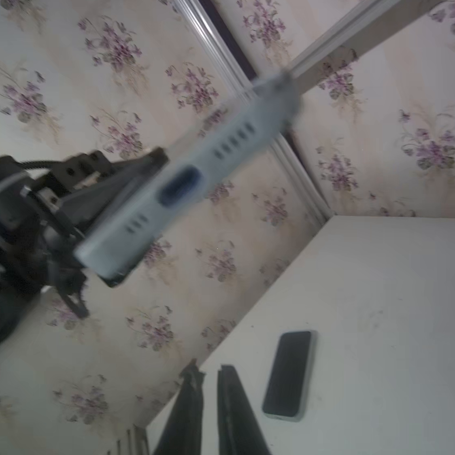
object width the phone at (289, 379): 7 cm
